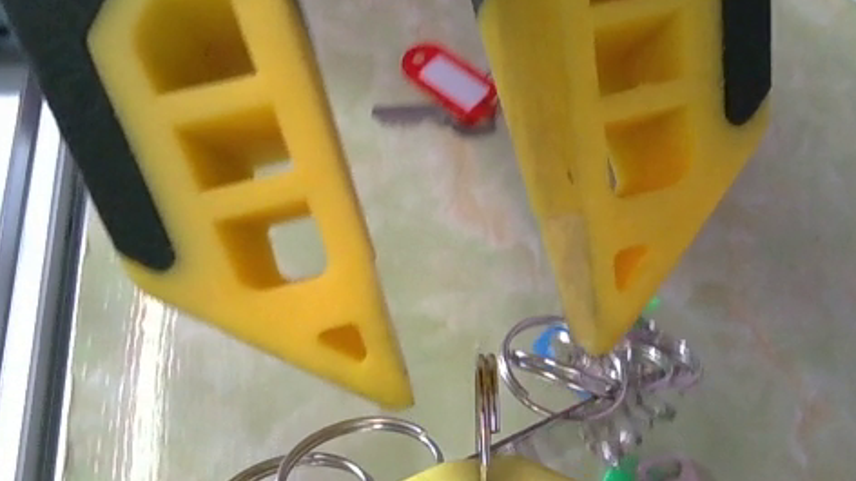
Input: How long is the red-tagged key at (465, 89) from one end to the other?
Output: Approximately 4.8 cm
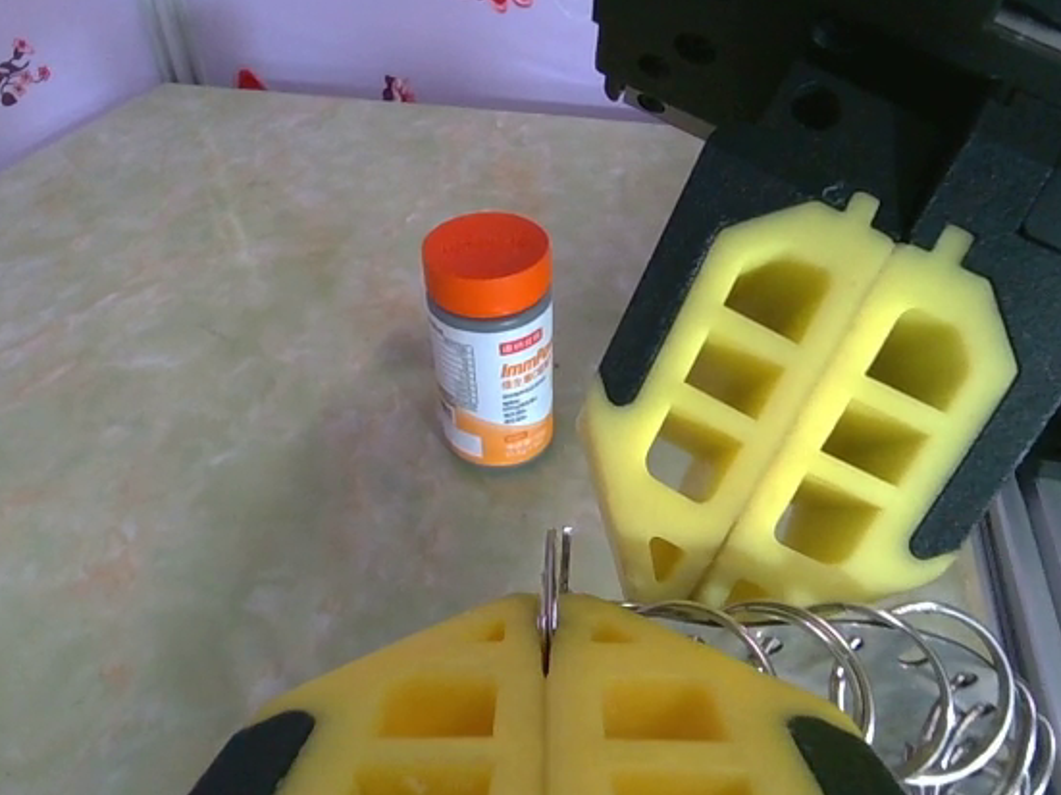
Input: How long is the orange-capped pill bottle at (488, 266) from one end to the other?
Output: Approximately 11.3 cm
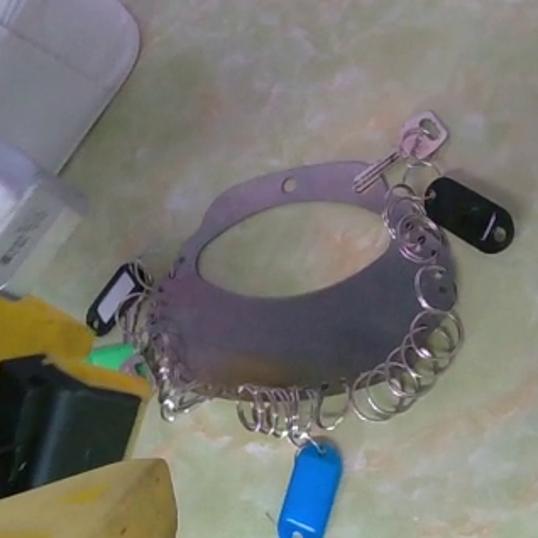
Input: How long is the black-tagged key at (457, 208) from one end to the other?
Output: Approximately 4.6 cm
